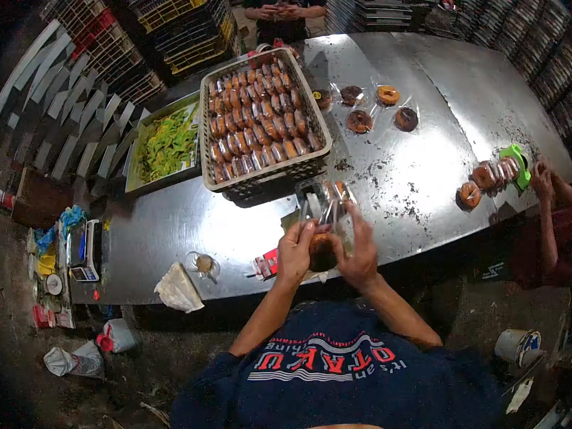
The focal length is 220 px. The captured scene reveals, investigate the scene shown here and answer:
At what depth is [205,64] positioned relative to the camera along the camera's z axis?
1.125m

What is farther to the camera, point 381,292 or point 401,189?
point 401,189

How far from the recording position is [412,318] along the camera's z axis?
1.169ft

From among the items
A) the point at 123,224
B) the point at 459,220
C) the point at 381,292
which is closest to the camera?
the point at 381,292

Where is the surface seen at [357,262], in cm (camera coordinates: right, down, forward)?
(12.6, 8.6, 36.7)

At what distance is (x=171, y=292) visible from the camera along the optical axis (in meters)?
0.709

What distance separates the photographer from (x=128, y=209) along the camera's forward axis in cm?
81.8

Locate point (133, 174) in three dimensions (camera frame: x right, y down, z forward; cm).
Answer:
(-71.6, -18.8, 83.7)

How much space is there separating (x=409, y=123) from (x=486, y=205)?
43.4 centimetres

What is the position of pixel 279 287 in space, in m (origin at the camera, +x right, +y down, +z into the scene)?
(-0.012, 0.133, 0.385)

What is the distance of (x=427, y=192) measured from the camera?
0.630 m

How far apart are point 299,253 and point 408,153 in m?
0.581

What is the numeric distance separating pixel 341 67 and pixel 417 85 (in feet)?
1.157

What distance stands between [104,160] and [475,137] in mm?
1671

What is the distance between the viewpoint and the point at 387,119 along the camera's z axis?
28.26 inches

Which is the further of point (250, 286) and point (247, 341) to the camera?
point (250, 286)

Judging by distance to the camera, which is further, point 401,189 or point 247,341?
point 401,189

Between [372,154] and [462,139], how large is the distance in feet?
1.405

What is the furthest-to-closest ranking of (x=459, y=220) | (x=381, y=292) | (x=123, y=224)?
(x=123, y=224), (x=459, y=220), (x=381, y=292)

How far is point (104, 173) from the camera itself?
2.543ft

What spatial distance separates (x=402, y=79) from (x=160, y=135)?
1.113 m

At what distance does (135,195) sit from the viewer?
817mm

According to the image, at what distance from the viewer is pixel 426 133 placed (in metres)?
0.673
